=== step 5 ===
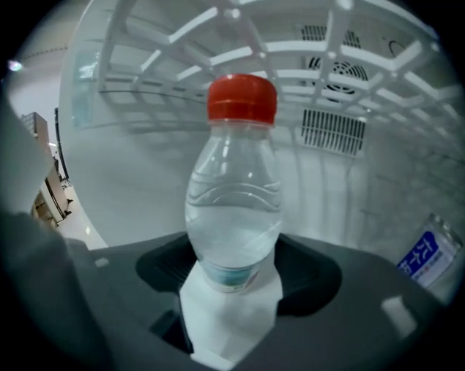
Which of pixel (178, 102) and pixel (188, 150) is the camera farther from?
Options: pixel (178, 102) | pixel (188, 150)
pixel (188, 150)
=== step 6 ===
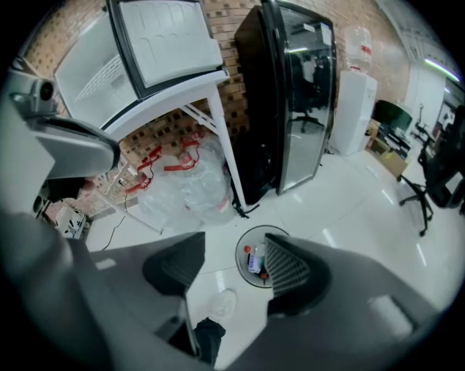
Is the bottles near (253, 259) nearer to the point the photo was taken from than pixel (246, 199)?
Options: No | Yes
Yes
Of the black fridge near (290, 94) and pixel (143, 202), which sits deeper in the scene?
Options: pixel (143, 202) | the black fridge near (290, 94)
pixel (143, 202)
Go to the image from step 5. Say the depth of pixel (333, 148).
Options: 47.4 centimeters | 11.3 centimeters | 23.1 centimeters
11.3 centimeters
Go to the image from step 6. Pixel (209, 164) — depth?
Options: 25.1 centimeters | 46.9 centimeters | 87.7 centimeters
46.9 centimeters
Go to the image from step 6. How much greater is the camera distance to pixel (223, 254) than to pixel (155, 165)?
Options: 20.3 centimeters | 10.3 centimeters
10.3 centimeters
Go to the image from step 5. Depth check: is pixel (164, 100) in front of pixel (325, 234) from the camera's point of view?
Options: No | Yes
Yes
